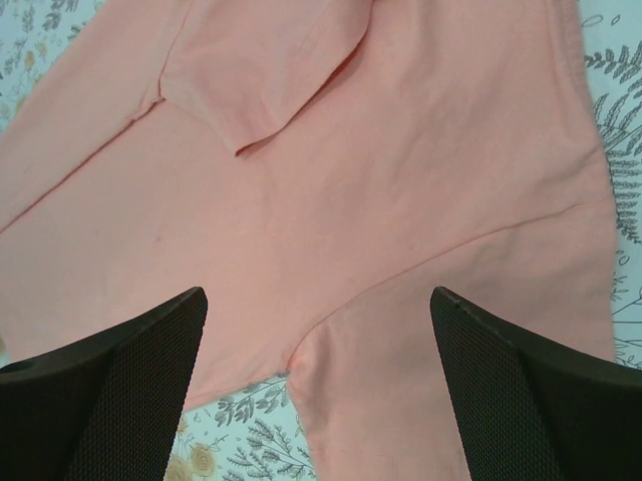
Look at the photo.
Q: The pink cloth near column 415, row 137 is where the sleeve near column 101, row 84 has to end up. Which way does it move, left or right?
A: right
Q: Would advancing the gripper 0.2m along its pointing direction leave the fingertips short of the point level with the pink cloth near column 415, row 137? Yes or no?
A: No
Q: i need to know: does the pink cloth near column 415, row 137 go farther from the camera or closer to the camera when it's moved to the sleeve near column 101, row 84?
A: farther
